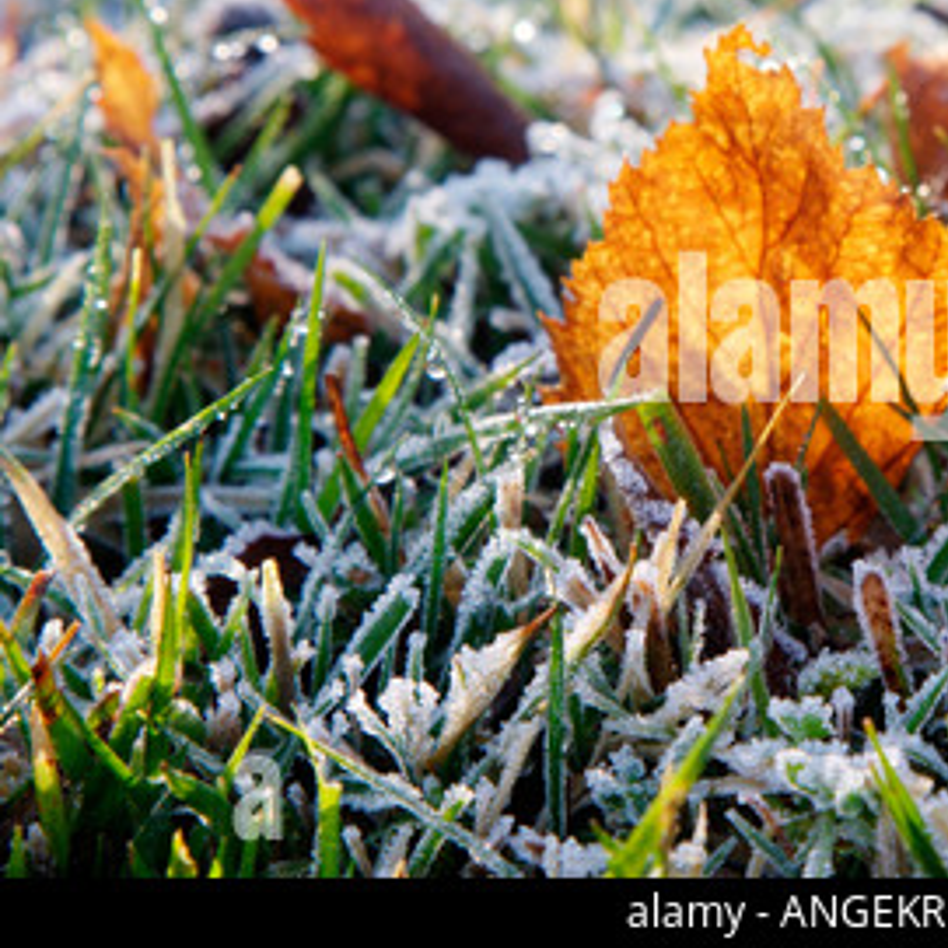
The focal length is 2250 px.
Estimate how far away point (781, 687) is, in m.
0.226
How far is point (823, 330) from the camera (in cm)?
22.9
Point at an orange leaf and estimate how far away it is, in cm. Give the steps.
Pixel: (771, 292)
Edge pixels: (659, 141), (900, 477)
Size in the image = √((900 − 659)² + (477 − 141)²) = 413 px
Actual size ≈ 4.2 cm
Depth = focal length × actual size ÷ size in the image = 2250 × 4.2 ÷ 413 = 22.9 cm
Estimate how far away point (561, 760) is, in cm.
21.7
